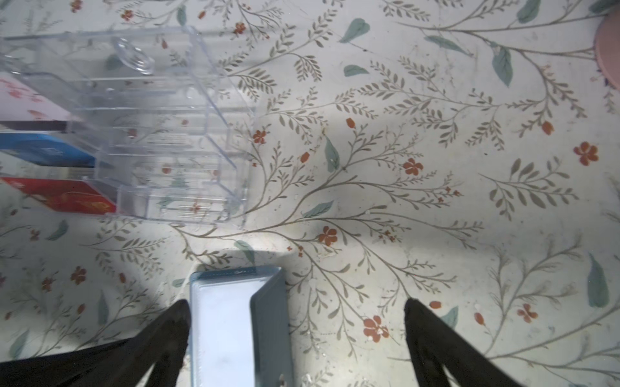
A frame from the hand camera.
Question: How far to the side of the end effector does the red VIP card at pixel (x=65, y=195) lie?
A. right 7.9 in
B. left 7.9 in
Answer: B

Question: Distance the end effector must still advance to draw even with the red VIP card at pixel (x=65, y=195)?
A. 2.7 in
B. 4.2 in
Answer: B

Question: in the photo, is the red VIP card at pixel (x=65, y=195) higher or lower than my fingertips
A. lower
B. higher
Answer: B

